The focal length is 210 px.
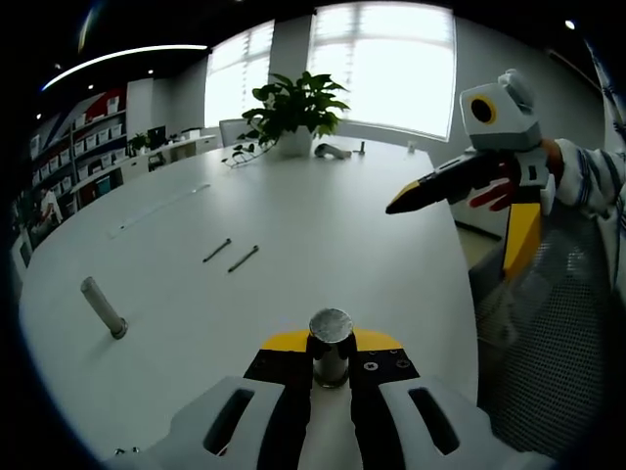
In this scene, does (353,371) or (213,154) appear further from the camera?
(213,154)

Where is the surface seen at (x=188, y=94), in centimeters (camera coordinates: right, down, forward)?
(-306.0, -317.7, 291.2)

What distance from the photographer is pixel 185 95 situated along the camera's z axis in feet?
9.689

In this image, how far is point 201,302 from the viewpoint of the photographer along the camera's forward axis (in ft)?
0.556

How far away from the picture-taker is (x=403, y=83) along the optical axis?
66.46 inches

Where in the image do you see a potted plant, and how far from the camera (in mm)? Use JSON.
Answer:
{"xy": [293, 109], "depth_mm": 665}

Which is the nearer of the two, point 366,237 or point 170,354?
point 170,354

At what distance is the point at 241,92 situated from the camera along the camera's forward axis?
2553mm

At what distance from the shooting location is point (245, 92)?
8.276ft

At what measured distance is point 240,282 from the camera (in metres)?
0.199

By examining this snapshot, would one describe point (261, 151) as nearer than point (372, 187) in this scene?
No

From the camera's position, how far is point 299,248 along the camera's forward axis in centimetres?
25.7

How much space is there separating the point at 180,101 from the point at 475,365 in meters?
5.685

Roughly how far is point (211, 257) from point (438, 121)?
2.417 metres

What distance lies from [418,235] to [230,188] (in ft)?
1.340

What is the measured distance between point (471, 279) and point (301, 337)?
0.798 ft

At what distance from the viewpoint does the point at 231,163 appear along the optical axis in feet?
2.178

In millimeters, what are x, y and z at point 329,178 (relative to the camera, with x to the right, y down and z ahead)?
(4, -157, 519)
